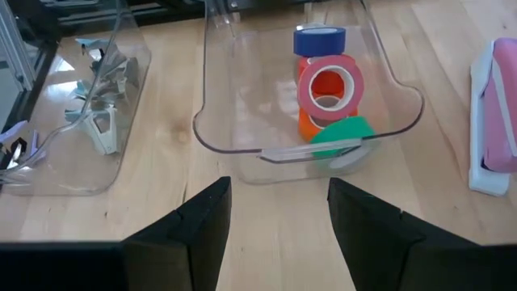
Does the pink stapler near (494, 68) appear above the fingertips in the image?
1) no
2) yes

2)

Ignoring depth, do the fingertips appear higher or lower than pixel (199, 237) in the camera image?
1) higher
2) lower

1)

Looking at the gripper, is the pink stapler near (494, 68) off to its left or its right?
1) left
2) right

2)

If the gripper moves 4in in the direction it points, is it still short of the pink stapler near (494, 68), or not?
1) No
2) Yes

2)

